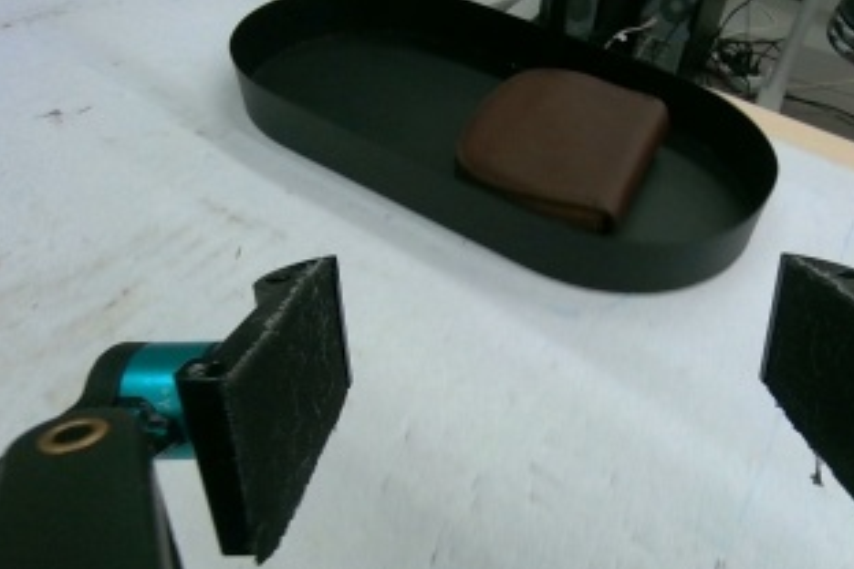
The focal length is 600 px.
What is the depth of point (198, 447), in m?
0.072
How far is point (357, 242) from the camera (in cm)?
25.6
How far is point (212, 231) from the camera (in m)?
0.253
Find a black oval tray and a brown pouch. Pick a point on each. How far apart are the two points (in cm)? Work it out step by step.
Black oval tray: at (370, 72), depth ≈ 35.3 cm
Brown pouch: at (562, 135), depth ≈ 27.4 cm
Difference across the image ≈ 12.4 cm
Depth difference = 35.3 − 27.4 = 7.9 cm
Distance = √(difference across the image² + depth difference²) = √(12.4² + 7.9²) = 14.7 cm
